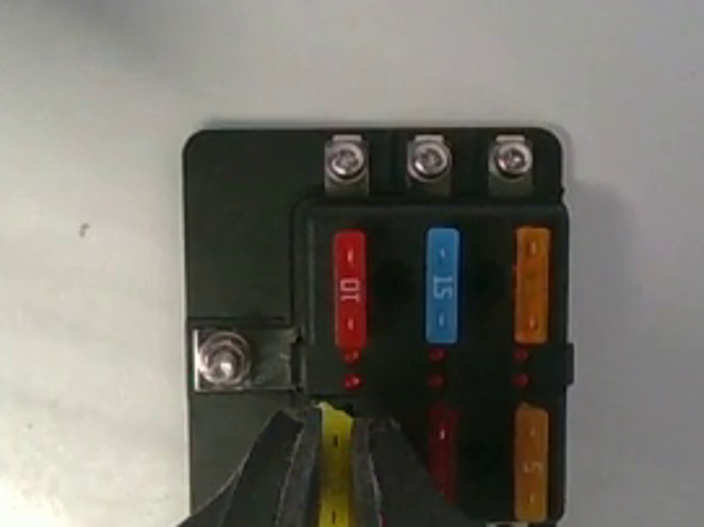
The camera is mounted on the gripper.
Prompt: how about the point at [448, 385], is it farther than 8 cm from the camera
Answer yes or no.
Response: yes

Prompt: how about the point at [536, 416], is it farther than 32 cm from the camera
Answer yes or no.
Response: no

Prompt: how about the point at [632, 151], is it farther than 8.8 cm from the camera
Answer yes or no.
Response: yes

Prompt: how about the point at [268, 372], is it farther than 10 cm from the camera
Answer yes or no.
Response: yes

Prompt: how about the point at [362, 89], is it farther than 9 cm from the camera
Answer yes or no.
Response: yes

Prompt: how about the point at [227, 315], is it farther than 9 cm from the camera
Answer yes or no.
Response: yes

